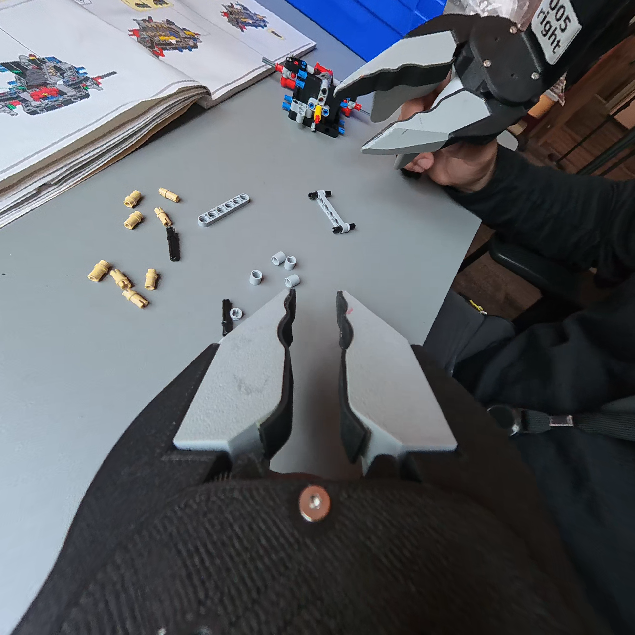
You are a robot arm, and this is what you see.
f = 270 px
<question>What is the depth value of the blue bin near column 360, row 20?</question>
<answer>That's 40.0 cm.</answer>
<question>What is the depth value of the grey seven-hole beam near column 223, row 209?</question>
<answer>That's 19.6 cm.</answer>
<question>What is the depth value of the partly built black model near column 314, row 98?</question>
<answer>That's 27.6 cm.</answer>
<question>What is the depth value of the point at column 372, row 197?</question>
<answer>That's 27.5 cm.</answer>
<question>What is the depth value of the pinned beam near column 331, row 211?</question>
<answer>That's 23.3 cm.</answer>
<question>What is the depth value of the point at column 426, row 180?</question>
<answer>That's 33.3 cm.</answer>
